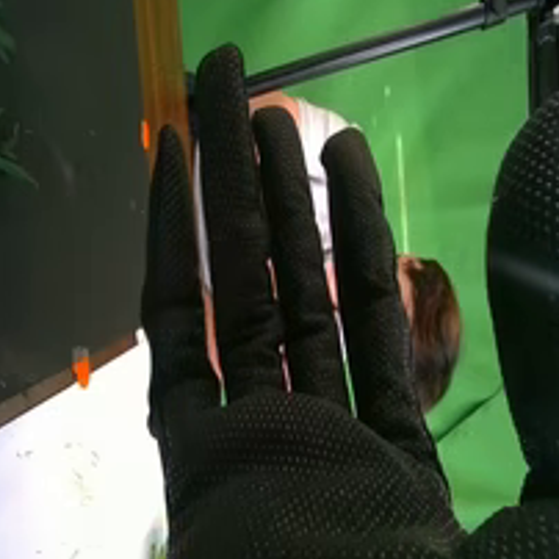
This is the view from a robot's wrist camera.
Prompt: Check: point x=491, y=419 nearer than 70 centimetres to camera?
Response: Nope.

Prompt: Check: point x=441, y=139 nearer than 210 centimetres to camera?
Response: Yep.

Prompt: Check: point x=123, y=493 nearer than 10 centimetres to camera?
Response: Nope.

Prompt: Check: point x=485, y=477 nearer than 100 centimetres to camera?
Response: Nope.

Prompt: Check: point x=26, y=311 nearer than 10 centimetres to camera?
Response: Nope.

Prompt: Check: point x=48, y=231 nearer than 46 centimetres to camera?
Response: Yep.

